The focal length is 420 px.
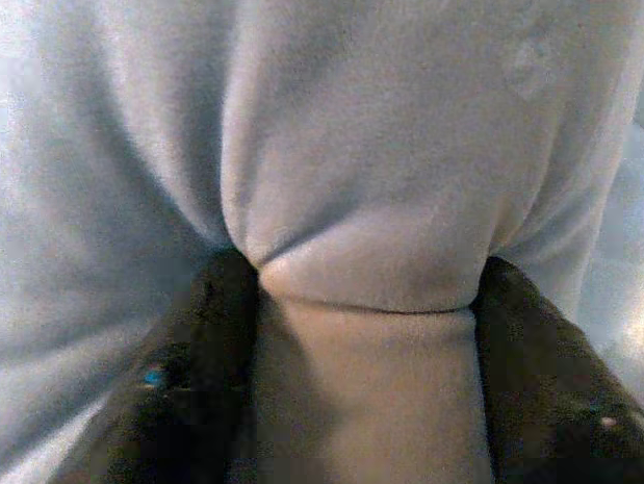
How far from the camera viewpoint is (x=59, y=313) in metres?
0.085

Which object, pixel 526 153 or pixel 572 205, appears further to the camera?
pixel 572 205

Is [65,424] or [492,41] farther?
[65,424]

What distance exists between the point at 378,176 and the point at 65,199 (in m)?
0.056

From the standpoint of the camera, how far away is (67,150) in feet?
0.235

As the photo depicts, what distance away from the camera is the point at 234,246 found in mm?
88

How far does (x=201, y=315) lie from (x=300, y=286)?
1.8 cm

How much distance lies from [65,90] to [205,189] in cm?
2.7

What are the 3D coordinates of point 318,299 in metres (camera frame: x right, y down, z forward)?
(-0.001, 0.011, 0.079)

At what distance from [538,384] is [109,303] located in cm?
8.1

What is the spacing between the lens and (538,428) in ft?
0.211

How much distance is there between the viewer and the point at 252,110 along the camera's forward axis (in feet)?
0.215

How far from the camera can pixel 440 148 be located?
0.214 feet

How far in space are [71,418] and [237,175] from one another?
62mm

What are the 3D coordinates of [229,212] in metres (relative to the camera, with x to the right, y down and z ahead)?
(-0.017, -0.005, 0.078)

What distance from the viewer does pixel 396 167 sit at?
0.218ft

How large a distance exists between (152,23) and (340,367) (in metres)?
0.063

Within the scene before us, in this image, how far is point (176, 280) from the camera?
0.299ft

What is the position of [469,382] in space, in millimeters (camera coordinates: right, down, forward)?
(27, 26, 78)

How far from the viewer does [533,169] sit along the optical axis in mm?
70
